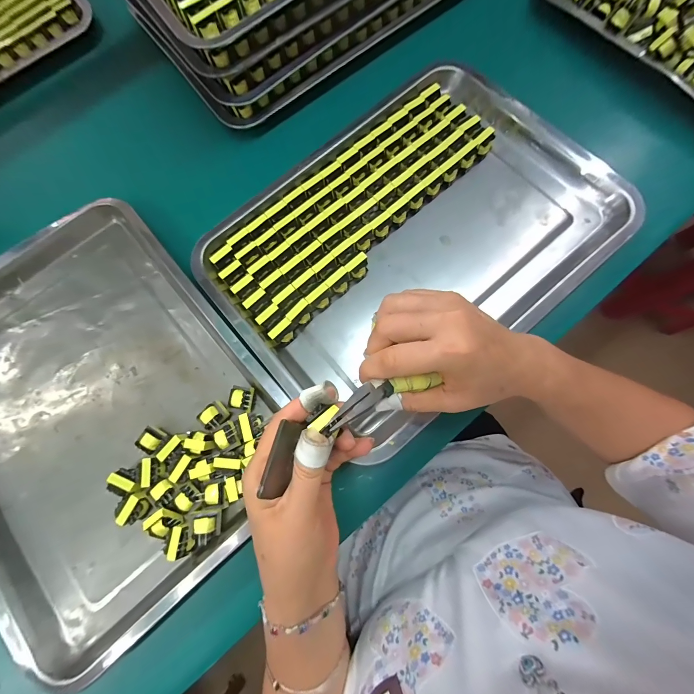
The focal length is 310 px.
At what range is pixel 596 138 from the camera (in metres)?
0.40

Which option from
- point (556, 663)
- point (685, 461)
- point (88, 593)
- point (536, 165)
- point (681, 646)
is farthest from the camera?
point (536, 165)

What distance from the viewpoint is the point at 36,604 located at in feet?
0.86

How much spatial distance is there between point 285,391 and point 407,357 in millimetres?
135

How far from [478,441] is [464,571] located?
0.616 ft

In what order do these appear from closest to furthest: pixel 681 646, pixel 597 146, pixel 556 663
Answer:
pixel 681 646
pixel 556 663
pixel 597 146

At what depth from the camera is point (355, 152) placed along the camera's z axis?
337mm

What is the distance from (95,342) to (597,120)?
0.65 m

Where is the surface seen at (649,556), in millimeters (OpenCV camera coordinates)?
(193, 133, 199)

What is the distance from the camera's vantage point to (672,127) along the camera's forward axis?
335 mm

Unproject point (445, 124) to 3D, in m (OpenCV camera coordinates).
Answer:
(0.106, -0.240, 0.337)

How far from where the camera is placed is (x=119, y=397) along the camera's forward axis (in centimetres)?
31.3

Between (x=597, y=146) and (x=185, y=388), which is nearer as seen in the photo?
(x=185, y=388)

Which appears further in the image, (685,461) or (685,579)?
(685,461)

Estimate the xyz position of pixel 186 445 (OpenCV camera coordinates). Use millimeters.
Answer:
(-141, 87, 274)

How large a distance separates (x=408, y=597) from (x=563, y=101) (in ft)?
2.06

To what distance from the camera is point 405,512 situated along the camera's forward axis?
34.5 cm

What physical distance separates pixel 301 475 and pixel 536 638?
0.17 meters

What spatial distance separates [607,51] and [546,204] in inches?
8.35

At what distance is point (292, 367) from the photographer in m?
0.30

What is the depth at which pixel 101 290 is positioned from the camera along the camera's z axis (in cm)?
34.5

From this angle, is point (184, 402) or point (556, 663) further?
point (184, 402)

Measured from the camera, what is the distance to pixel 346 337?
1.028ft
